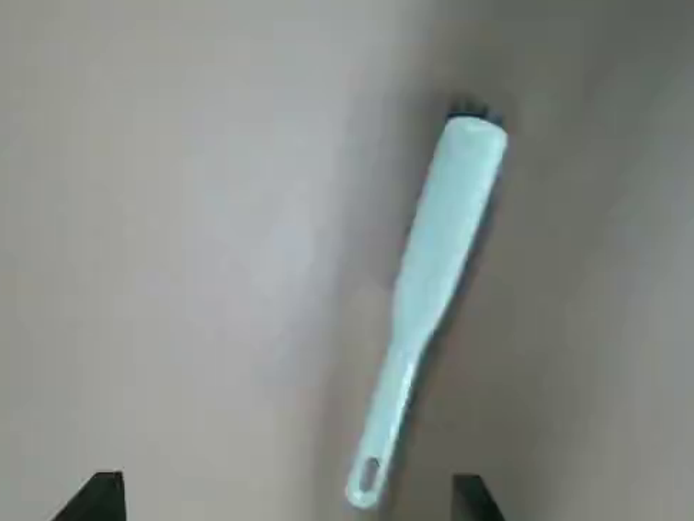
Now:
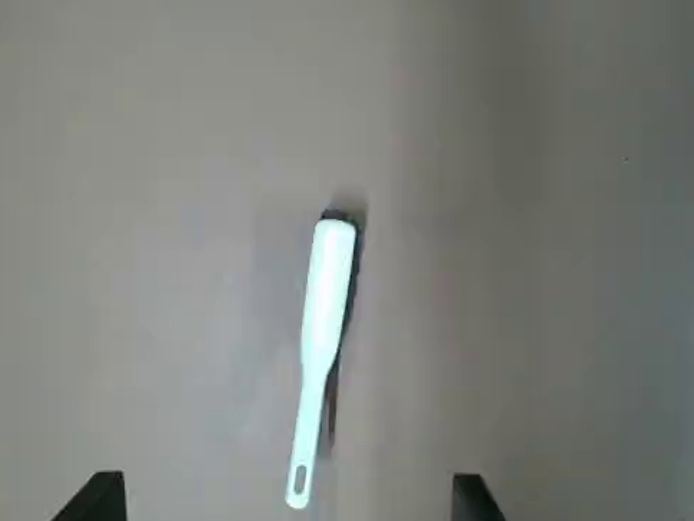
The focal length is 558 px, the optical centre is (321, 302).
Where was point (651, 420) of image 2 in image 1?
out of view
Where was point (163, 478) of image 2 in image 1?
[195, 422]
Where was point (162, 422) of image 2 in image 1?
[197, 359]
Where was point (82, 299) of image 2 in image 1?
[99, 189]
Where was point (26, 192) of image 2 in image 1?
[22, 25]
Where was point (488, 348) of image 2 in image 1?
[659, 327]
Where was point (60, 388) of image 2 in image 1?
[73, 300]
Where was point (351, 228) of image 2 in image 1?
[496, 132]
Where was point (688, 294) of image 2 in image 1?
out of view
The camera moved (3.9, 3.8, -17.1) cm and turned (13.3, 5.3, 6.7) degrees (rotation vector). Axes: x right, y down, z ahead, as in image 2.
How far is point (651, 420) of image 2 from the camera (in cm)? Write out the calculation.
In image 1: out of view, so can't triangulate
Estimated depth ≈ 58.3 cm
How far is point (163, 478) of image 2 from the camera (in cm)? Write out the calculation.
In image 1: (195, 422)
Lens distortion: small
Corrected for the turn = (195, 422) rotated by (-13.3, -5.3, -6.7) degrees = (151, 592)
Disparity in y = 592 - 478 = 114 px
Pixels from centre = 592 - 302 = 290 px
Depth = (focal length · move down - pixels from centre · move ahead) / disparity = (558 · 3.8 - 290 · (-17.1)) / 114 = (2120.4 - (-4959)) / 114 = 7079.4 / 114 = 62.1 cm
